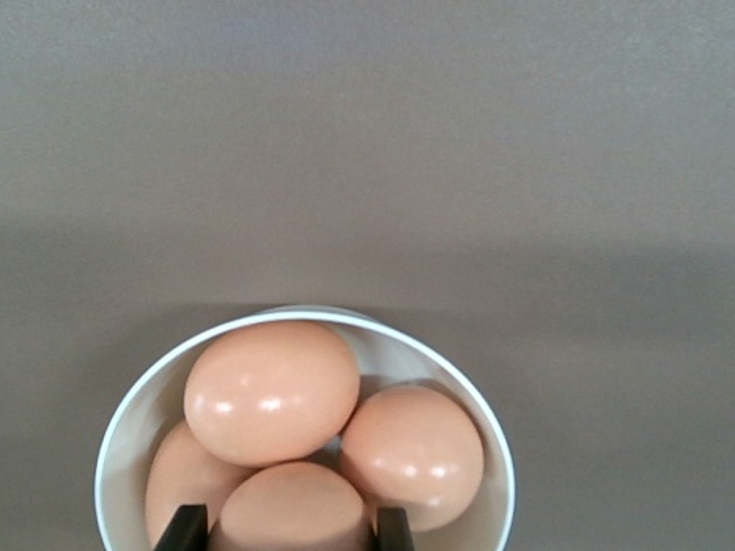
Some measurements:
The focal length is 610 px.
How wide should I open the fingers to get around the smooth tan egg at pixel 273,388? Tell me briefly.
Roughly 49mm.
dist the tan-brown egg at pixel 413,454 to the smooth tan egg at pixel 273,388? Tell me briefly.
About 42mm.
